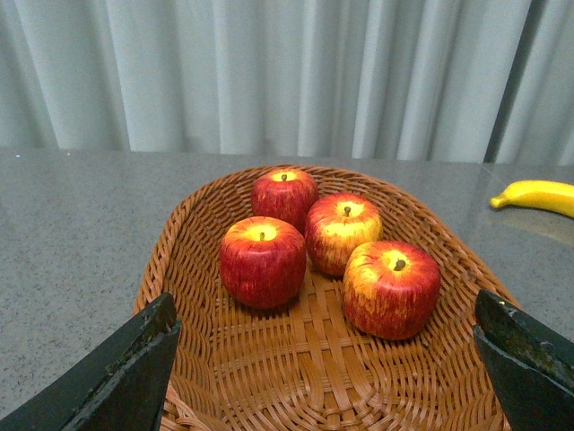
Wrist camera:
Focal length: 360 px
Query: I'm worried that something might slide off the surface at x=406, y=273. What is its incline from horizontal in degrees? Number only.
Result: 7
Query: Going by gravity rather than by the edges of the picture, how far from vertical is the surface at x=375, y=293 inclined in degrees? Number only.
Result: 13
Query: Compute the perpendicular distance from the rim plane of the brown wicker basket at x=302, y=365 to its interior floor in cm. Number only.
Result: 6
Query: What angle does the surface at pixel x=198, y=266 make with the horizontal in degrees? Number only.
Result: 59
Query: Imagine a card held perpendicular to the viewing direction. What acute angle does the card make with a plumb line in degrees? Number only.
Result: 29
